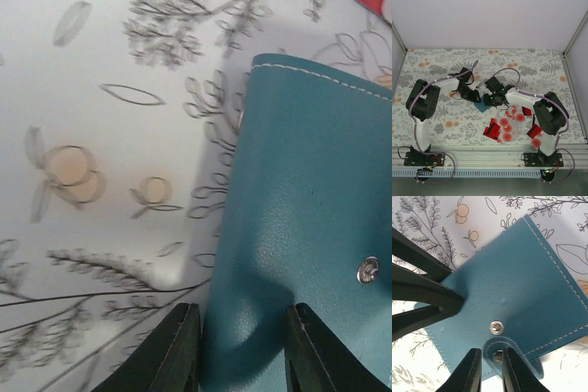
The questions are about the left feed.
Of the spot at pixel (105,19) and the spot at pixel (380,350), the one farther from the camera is the spot at pixel (380,350).
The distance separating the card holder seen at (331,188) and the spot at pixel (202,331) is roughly 2.0 in.
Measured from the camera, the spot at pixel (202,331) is 3.7 in away.
